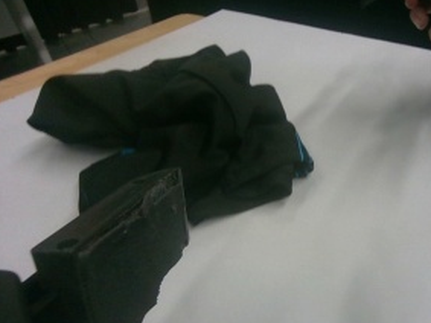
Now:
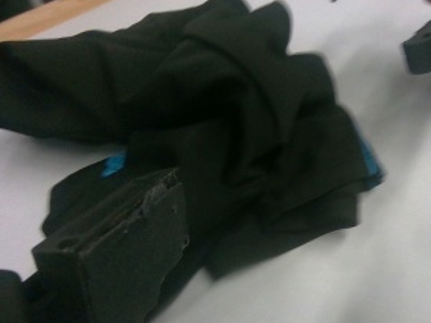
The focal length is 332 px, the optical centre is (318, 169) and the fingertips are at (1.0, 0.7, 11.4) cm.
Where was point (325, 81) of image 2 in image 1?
[275, 101]
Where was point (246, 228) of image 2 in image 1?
[214, 195]
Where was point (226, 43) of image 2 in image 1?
[205, 74]
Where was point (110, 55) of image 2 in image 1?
[129, 82]
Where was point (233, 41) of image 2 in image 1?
[210, 73]
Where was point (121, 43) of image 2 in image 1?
[136, 76]
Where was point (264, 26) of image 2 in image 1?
[232, 66]
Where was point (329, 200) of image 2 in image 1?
[272, 176]
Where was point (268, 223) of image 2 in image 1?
[230, 190]
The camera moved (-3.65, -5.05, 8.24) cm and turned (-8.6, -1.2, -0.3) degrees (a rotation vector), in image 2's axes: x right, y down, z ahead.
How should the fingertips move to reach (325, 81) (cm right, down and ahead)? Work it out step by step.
In image 1: (275, 101)
Lens distortion: small
Without the rotation = (275, 101) rotated by (8.6, 1.2, 0.3) degrees = (281, 47)
Parallax in x = 281 - 325 = -44 px
Pixels from centre = 281 - 318 = -37 px
Depth = (focal length * move right - pixels from centre * move ahead) / parallax = (332 * (-3.65) - (-37) * 8.24) / (-44) = (-1211.8 - (-304.88)) / (-44) = -906.92 / (-44) = 20.6 cm
Right of the camera = (x - centre x) * depth / focal length = (325 - 318) * 20.6 / 332 = 0.4 cm
Down from the camera = (y - centre y) * depth / focal length = (81 - 169) * 20.6 / 332 = -5.5 cm
From the fingertips = (right, down, depth) - fingertips = (0.4, -5.5, 20.6) - (1.0, 0.7, 11.4) = (-0.6, -6.2, 9.2) cm
Would the fingertips close on that exact spot? no
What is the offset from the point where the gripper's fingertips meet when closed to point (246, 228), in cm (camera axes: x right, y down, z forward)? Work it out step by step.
In image 1: (214, 195)
Lens distortion: small
Without the rotation = (214, 195) rotated by (8.6, 1.2, 0.3) degrees = (222, 145)
Parallax in y = 145 - 228 = -83 px
Pixels from centre = 145 - 169 = -24 px
Depth = (focal length * move down - pixels from centre * move ahead) / parallax = (332 * (-5.05) - (-24) * 8.24) / (-83) = (-1676.6 - (-197.76)) / (-83) = -1478.84 / (-83) = 17.8 cm
Right of the camera = (x - centre x) * depth / focal length = (246 - 318) * 17.8 / 332 = -3.9 cm
Down from the camera = (y - centre y) * depth / focal length = (228 - 169) * 17.8 / 332 = 3.2 cm
From the fingertips = (right, down, depth) - fingertips = (-3.9, 3.2, 17.8) - (1.0, 0.7, 11.4) = (-4.9, 2.5, 6.4) cm
Would the fingertips close on that exact spot? no
